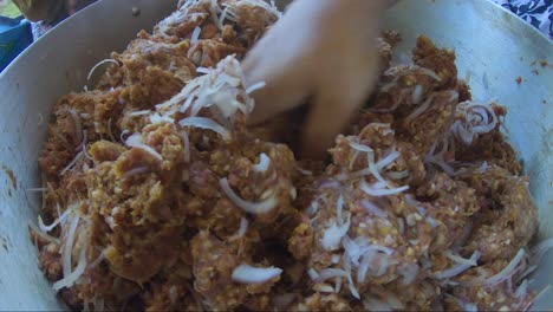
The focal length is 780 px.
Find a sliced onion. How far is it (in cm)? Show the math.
Pixel: (69, 245)
Edge pixels: (64, 277), (75, 214)
Span in the image = √((75 - 64)² + (277 - 214)²) = 64 px
Physical span ≈ 4.2 cm
Depth = focal length · physical span / span in the image = 780 · 4.2 / 64 = 51.2 cm
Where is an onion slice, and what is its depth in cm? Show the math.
Pixel: (75, 273)
Edge pixels: (58, 290), (85, 248)
Span in the image = √((85 - 58)² + (290 - 248)²) = 50 px
Physical span ≈ 3.2 cm
Depth = focal length · physical span / span in the image = 780 · 3.2 / 50 = 49.9 cm
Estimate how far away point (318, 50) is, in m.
0.528
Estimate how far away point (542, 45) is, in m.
0.628
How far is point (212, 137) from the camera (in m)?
0.507
